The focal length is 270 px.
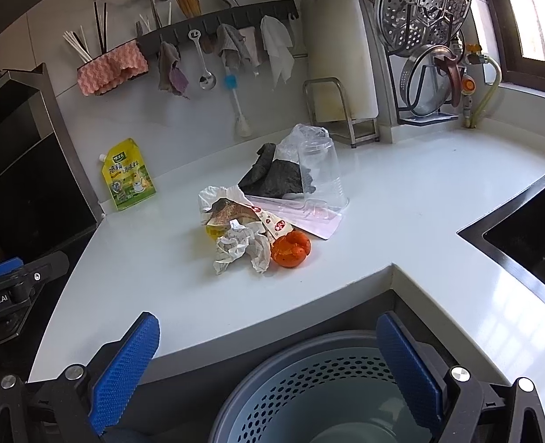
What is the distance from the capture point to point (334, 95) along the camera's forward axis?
0.579 meters

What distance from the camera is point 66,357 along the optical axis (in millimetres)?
234

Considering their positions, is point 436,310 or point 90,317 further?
point 90,317

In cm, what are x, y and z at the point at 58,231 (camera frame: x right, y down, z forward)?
(-61.2, 1.2, 59.6)

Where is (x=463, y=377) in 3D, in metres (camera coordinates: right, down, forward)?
(0.061, 0.047, 0.058)

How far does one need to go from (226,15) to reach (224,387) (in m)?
0.781

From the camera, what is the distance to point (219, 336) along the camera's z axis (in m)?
0.228

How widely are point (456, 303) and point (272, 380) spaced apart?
207 mm

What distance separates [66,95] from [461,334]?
923mm

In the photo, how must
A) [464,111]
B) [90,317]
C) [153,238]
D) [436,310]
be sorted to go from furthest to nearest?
[464,111]
[153,238]
[90,317]
[436,310]

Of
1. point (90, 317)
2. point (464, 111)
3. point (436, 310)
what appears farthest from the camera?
point (464, 111)

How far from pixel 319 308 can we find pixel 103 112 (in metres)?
0.723

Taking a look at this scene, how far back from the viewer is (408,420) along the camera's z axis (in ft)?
0.846

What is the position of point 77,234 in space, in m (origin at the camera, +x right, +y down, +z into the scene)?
(-0.544, 0.024, 0.615)

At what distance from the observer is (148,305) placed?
0.957 feet

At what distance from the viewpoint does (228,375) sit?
265 mm

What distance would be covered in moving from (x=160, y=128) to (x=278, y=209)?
19.72 inches

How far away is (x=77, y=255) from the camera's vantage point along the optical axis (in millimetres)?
511

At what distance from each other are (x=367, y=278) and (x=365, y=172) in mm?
264

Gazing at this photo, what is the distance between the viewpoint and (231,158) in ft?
2.433

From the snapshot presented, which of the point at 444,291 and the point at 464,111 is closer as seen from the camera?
the point at 444,291

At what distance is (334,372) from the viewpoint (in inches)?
11.51

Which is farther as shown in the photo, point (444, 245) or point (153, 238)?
point (153, 238)
